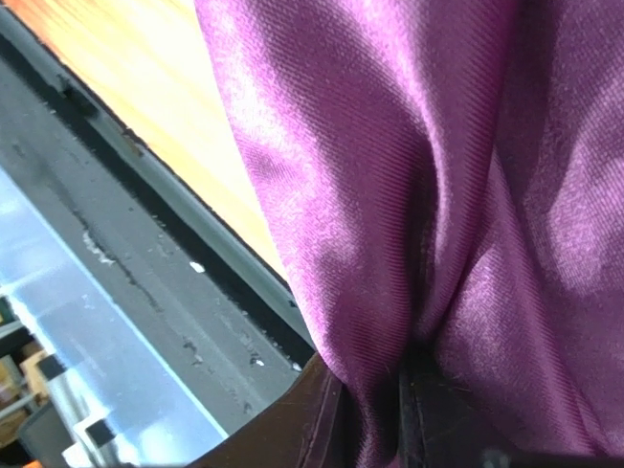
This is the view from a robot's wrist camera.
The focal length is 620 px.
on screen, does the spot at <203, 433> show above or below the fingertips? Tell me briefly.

In the picture, the spot at <203, 433> is below the fingertips.

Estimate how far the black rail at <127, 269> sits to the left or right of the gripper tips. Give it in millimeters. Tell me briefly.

Should be 122 millimeters left.

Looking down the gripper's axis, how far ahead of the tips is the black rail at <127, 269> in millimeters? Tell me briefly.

The black rail at <127, 269> is 119 millimeters ahead.

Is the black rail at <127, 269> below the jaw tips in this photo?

No.

